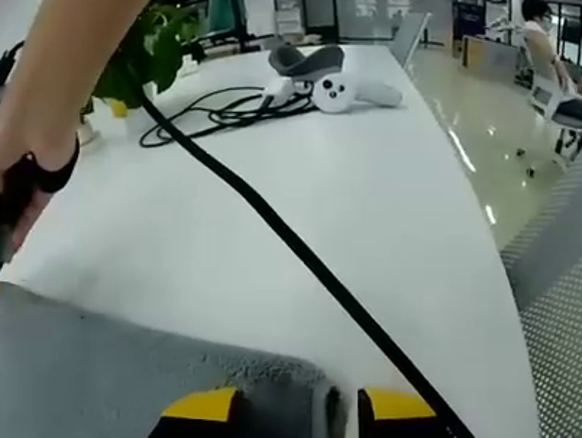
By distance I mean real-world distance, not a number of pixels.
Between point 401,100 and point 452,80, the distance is 4.389 metres.
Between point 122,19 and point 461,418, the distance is 0.254 metres.
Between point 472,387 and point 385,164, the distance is 0.230 metres.
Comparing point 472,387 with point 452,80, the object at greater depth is point 452,80.
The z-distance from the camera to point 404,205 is 0.241 metres.
